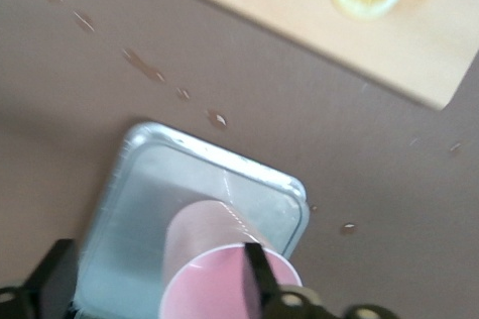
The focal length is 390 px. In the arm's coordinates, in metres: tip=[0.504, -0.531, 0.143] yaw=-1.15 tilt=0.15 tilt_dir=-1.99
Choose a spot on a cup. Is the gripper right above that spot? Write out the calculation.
Cup: pixel (204, 307)
Spot straight below the gripper: (152, 181)
Gap right in the picture ≈ 0.027 m
Gap up in the picture ≈ -0.056 m
Picture right, in the arm's axes = (cos(yaw), sin(yaw)) = (cos(-1.15), sin(-1.15)) = (0.408, -0.913)
Picture up, in the arm's axes = (-sin(yaw), cos(yaw)) = (0.913, 0.408)
Move = gap right × picture right + gap up × picture up = 0.027 × (0.408, -0.913) + (-0.056) × (0.913, 0.408) = (-0.040, -0.047) m
Goal = tip + move = (0.504, -0.531) + (-0.040, -0.047) = (0.464, -0.578) m
Distance to move = √((-0.040)² + (-0.047)²) = 0.062 m
Lined up (within 0.02 m)? 0.062 ≥ 0.02, so no
